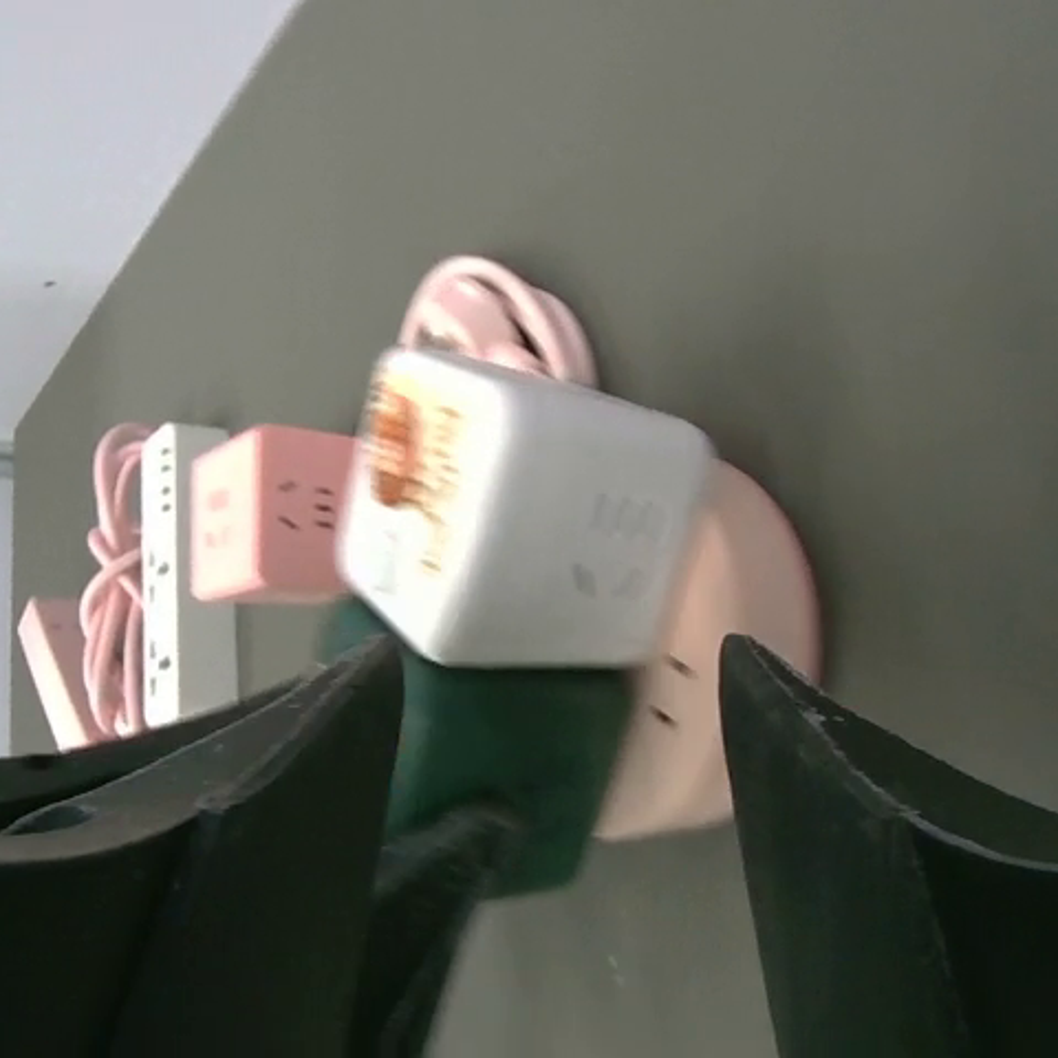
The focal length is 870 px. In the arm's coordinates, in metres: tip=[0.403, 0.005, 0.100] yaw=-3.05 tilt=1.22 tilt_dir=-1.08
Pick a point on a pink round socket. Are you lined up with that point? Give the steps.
Pink round socket: pixel (746, 585)
Where the gripper would land, going straight down: (719, 659)
Gap right in the picture: about 0.002 m
Gap up in the picture: about 0.016 m
Picture right, in the arm's axes = (cos(yaw), sin(yaw)) = (cos(-3.05), sin(-3.05)) = (-0.996, -0.091)
Picture up, in the arm's axes = (-sin(yaw), cos(yaw)) = (0.091, -0.996)
Move = gap right * picture right + gap up * picture up = 0.002 * (-0.996, -0.091) + 0.016 * (0.091, -0.996) = (-0.001, -0.016) m
New position = tip + move = (0.403, 0.005) + (-0.001, -0.016) = (0.402, -0.011) m
Length of the move = sqrt((-0.001)^2 + (-0.016)^2) = 0.016 m
Lined up (within 0.02 m)? 0.016 < 0.02, so yes
